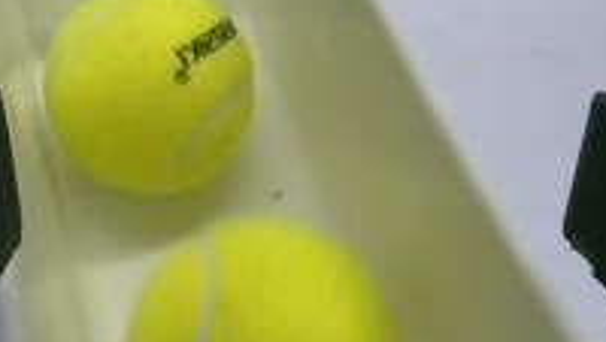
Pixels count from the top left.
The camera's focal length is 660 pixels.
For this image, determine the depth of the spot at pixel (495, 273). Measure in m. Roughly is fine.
0.14 metres

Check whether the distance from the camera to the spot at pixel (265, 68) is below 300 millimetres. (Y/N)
Y

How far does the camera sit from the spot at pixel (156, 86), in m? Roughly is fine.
0.18 metres

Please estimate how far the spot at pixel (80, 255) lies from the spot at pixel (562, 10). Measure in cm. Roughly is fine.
23 centimetres

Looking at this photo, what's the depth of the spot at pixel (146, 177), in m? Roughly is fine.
0.19 metres

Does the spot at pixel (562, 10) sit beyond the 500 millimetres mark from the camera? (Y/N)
N

